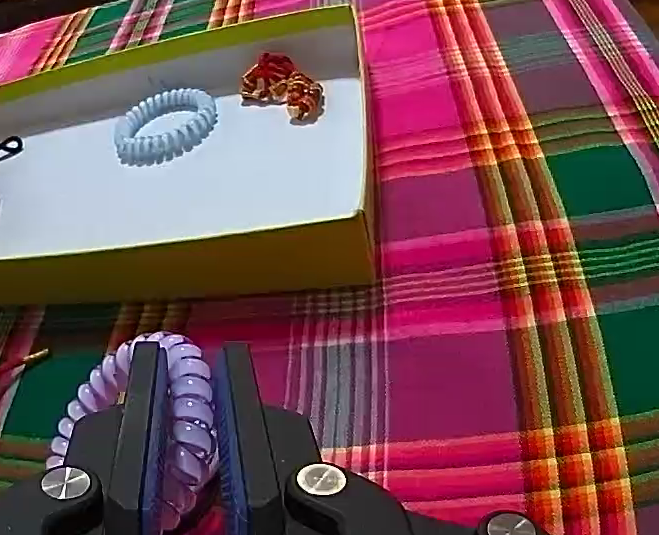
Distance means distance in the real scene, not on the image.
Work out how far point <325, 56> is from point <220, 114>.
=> The distance is about 0.061 meters.
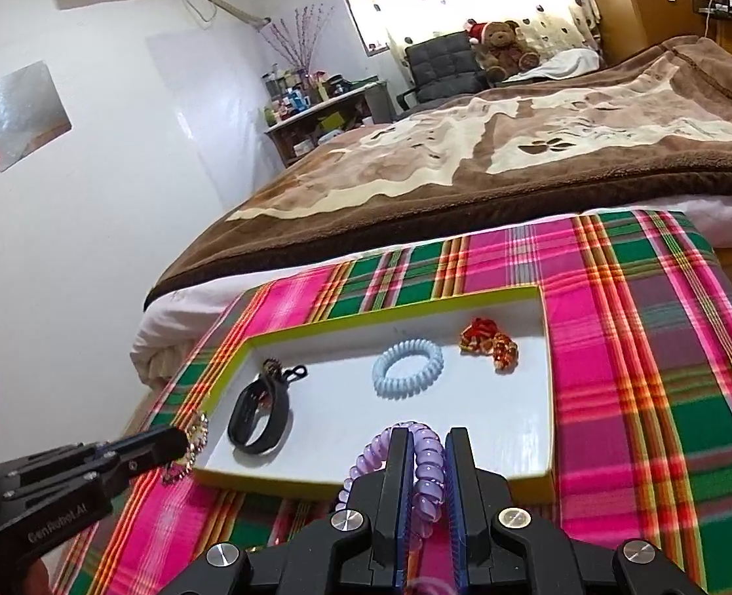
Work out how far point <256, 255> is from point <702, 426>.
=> The distance is about 0.711 meters.
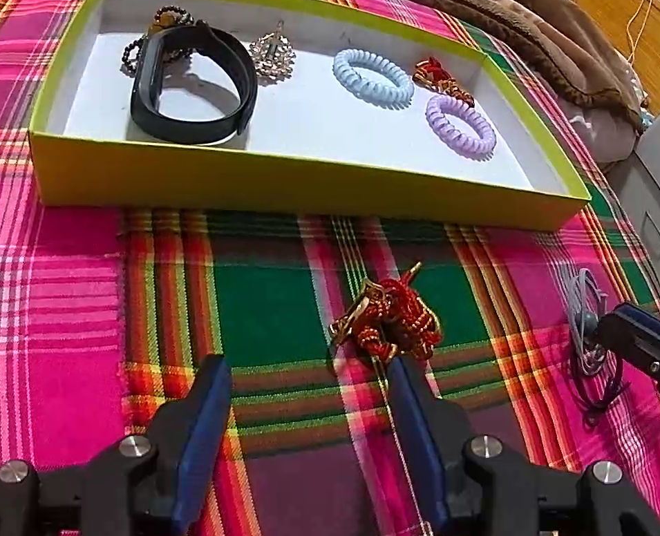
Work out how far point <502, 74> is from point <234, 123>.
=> The distance is about 0.218 meters.
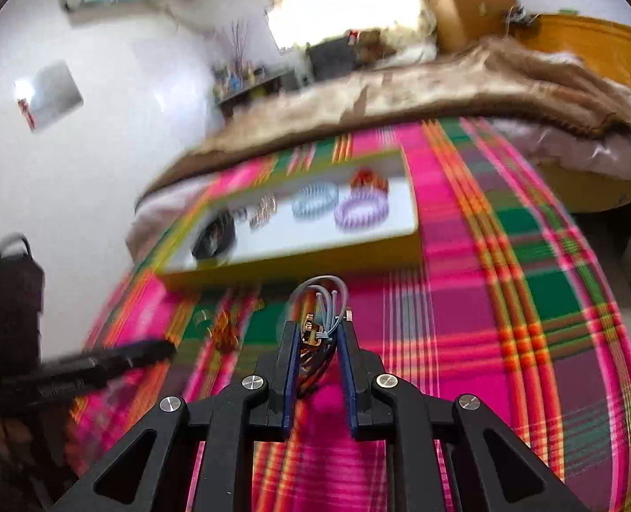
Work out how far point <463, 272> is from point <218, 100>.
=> The distance is about 2.697 meters.
